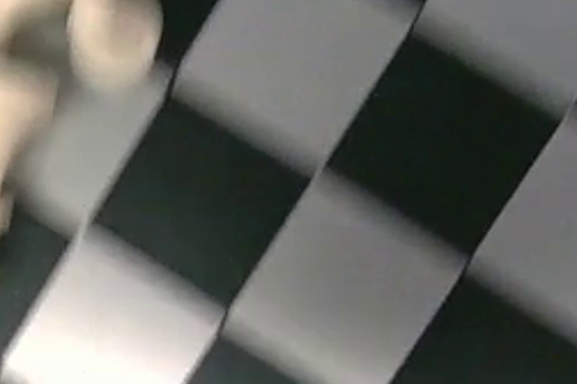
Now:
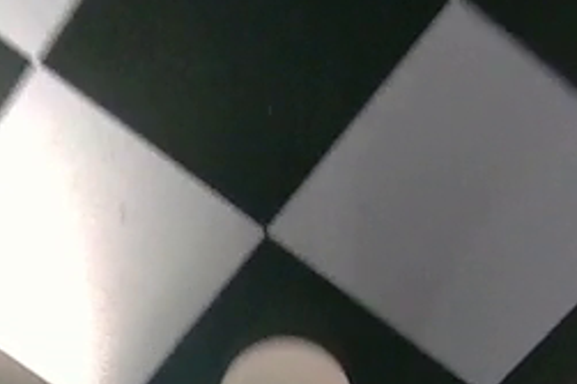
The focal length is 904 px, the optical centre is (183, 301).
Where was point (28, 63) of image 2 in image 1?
out of view
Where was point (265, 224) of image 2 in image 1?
out of view
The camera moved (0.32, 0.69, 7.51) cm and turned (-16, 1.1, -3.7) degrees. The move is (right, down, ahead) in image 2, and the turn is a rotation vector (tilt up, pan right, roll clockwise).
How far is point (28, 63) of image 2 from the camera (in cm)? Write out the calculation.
In image 1: out of view, so can't triangulate
Depth by eye ≈ 9.8 cm
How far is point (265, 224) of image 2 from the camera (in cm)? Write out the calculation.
In image 1: out of view, so can't triangulate
Depth by eye ≈ 10.2 cm
